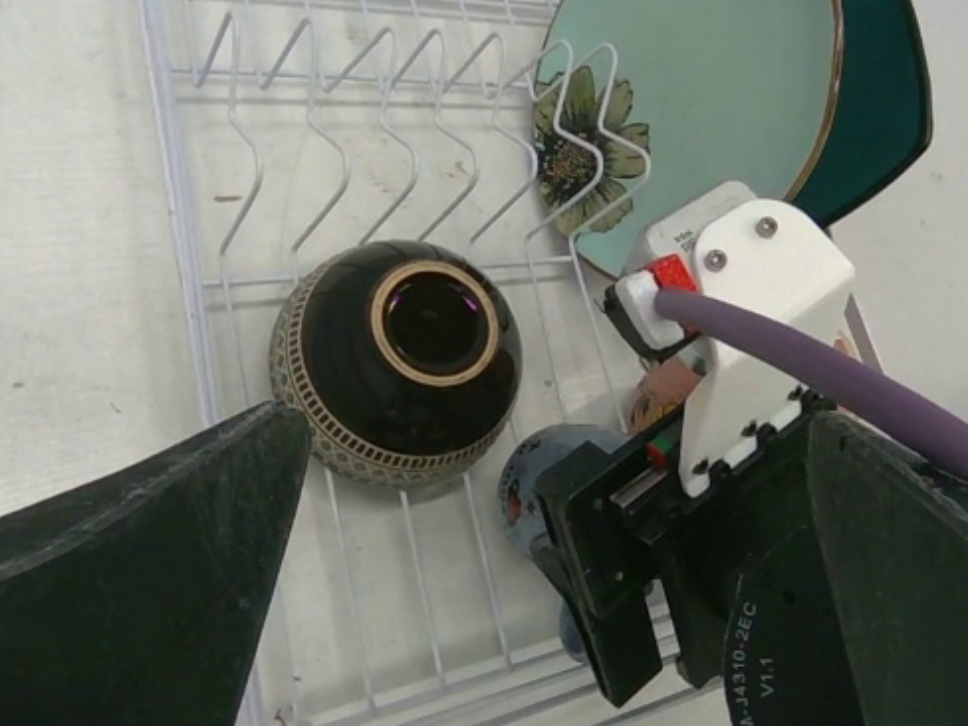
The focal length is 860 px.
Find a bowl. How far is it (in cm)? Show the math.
Location: (397, 348)
Edge pixels: (329, 260), (471, 465)
Apparent size = sqrt((471 - 329)^2 + (465 - 260)^2) = 249 px
Actual size: about 10.5 cm
Depth = focal length * actual size / apparent size = 860 * 10.5 / 249 = 36.3 cm
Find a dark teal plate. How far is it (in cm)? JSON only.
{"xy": [881, 120], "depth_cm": 37.8}
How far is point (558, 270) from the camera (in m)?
0.49
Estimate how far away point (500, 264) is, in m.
0.47
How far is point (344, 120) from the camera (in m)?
0.46
